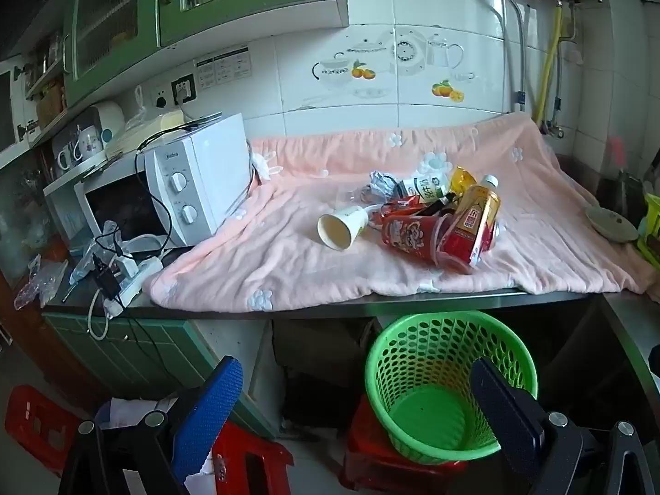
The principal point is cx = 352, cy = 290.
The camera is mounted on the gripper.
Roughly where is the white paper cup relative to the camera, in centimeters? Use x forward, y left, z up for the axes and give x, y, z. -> (51.0, 3.0, 9.3)
